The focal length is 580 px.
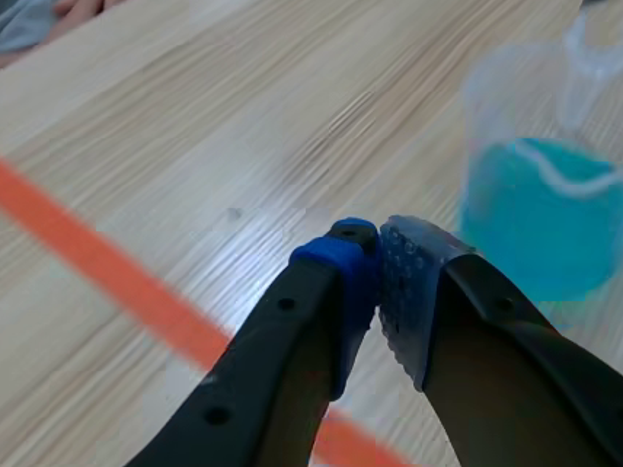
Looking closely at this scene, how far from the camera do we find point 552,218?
0.212 m

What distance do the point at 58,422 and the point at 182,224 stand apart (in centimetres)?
10.5

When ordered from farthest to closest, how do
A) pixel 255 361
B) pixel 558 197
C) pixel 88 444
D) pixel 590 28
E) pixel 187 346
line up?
pixel 590 28 > pixel 187 346 > pixel 88 444 > pixel 558 197 > pixel 255 361

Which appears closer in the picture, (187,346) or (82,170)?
(187,346)

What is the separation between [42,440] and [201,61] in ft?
0.803

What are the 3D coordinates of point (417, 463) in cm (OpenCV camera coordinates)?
(4.0, 8.7, 21.6)

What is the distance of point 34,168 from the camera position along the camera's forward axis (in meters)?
0.316

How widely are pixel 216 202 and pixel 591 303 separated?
18.8cm

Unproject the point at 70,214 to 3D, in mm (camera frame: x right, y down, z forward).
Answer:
(-122, -10, 295)

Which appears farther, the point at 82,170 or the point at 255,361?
the point at 82,170

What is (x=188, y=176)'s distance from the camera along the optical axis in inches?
12.22

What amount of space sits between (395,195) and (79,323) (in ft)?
0.537

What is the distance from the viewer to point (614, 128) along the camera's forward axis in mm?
289

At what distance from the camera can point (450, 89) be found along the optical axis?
0.352 metres

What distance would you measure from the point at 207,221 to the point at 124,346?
74 mm

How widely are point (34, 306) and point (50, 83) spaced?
0.166 metres

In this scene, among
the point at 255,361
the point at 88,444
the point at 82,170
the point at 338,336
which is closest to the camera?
the point at 255,361

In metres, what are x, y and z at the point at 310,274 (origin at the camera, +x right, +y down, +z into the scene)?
(0.000, 0.007, 0.098)

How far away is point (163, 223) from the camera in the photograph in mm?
291

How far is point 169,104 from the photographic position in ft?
1.142

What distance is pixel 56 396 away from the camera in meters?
0.236

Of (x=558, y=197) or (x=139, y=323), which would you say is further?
(x=139, y=323)

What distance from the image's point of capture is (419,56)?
37.4 cm
